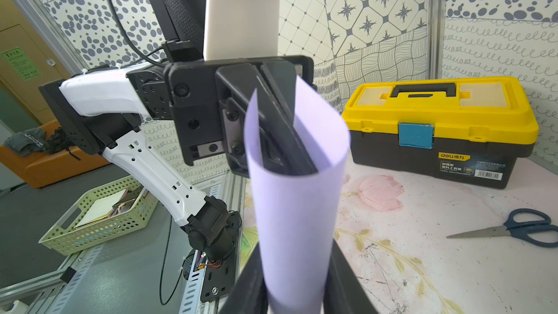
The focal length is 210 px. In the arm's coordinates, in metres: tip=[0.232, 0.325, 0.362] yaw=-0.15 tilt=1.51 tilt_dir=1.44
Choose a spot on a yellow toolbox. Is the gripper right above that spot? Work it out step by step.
Yellow toolbox: at (453, 129)
Going straight down, the gripper lands: below the image
Offset right in the image: about 0.276 m
Offset up in the image: about 0.300 m
Image right, in the arm's axes = (cos(yaw), sin(yaw)) = (cos(-0.15), sin(-0.15)) = (0.989, -0.149)
Image up, in the arm's axes = (-sin(yaw), cos(yaw)) = (0.149, 0.989)
Move = offset right * image right + offset up * image up = 0.276 * (0.989, -0.149) + 0.300 * (0.149, 0.989) = (0.318, 0.256) m
Target = tip + move = (0.232, 0.325) + (0.318, 0.256) = (0.550, 0.581) m
Length of the move = sqrt(0.318^2 + 0.256^2) = 0.408 m
Lined up (within 0.02 m)? 0.408 >= 0.02, so no
